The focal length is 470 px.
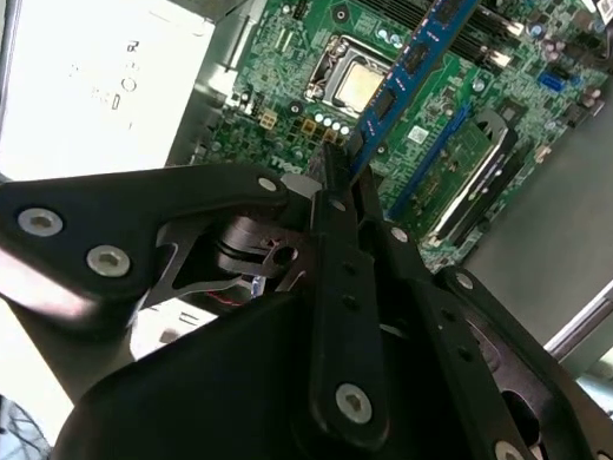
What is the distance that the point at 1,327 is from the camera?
0.243 feet

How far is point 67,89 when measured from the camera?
0.205 meters

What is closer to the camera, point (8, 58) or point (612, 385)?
point (8, 58)

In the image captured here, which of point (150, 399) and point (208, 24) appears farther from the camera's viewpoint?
point (208, 24)

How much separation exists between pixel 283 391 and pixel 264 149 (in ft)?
1.025

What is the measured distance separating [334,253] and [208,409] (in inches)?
1.73

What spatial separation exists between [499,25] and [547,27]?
0.040 m

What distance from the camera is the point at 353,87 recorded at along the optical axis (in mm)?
337

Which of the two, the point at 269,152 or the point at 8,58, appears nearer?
the point at 8,58

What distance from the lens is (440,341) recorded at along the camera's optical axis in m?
0.088

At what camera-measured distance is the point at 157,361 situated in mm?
68

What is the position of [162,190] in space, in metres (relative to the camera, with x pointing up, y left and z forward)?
(0.008, 0.029, 0.095)

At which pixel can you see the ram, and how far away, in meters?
(421, 46), 0.144 meters

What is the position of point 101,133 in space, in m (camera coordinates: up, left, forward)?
(0.045, 0.096, 0.217)

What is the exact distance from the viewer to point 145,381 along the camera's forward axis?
0.209 ft

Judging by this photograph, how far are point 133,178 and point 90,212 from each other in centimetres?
1.5

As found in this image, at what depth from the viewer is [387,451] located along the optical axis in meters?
0.071

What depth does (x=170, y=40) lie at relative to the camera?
0.634 feet
